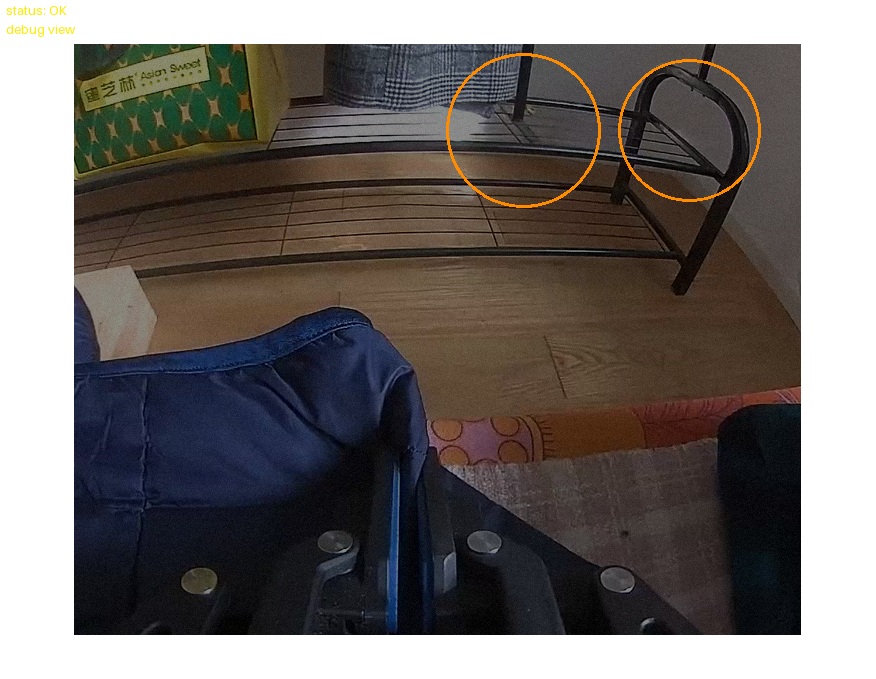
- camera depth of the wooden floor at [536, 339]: 0.606 m
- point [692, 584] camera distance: 0.122 m
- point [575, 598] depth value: 0.067 m
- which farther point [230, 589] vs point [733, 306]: Point [733, 306]
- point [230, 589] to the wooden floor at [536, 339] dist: 0.575 m
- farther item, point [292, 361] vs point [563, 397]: Point [563, 397]
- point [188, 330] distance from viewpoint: 0.550 m
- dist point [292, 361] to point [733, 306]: 0.852 m
